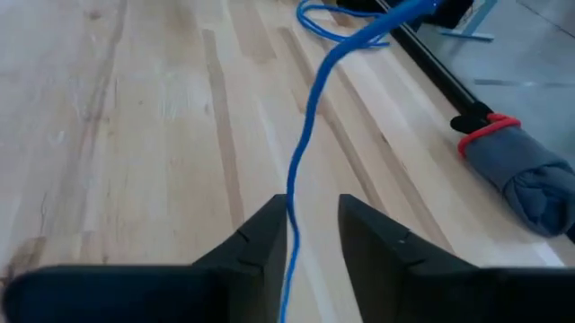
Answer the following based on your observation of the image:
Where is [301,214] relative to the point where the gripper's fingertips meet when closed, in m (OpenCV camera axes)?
(0.001, 0.025, 0.115)

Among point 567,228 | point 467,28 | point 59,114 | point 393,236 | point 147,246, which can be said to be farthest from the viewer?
point 467,28

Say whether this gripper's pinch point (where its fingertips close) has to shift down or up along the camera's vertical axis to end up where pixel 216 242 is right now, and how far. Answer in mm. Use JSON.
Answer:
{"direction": "down", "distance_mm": 38}

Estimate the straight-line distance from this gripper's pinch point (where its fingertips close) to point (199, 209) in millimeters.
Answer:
124

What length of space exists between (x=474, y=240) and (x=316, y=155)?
0.156 meters

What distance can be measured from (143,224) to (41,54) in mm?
212

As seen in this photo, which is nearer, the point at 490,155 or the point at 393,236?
the point at 393,236

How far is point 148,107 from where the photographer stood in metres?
0.259

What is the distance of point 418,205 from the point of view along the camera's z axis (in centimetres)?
25.9

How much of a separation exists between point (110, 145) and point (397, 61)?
1.280 ft

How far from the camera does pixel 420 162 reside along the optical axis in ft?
0.969

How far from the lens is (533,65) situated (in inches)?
108.06

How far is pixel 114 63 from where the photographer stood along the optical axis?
285 mm

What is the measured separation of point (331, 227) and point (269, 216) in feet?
0.498

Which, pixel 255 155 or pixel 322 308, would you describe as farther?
pixel 255 155

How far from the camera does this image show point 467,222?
10.20 inches

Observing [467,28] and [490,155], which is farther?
[467,28]

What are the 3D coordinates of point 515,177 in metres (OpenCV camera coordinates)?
(0.219, 0.018, 0.272)

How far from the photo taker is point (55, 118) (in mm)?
228

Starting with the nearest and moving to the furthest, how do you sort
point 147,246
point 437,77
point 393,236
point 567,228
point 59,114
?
1. point 393,236
2. point 147,246
3. point 59,114
4. point 567,228
5. point 437,77

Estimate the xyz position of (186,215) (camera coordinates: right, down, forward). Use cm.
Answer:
(-7.0, 4.0, 20.2)

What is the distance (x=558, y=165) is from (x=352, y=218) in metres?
0.290

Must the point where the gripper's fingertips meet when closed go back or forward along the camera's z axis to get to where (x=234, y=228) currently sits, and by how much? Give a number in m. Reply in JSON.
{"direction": "forward", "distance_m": 0.096}

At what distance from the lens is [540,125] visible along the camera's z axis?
2.027 metres

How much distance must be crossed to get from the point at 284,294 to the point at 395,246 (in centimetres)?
13.9

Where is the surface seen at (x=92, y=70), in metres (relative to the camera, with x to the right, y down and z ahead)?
(-0.184, -0.084, 0.271)

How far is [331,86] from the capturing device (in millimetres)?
347
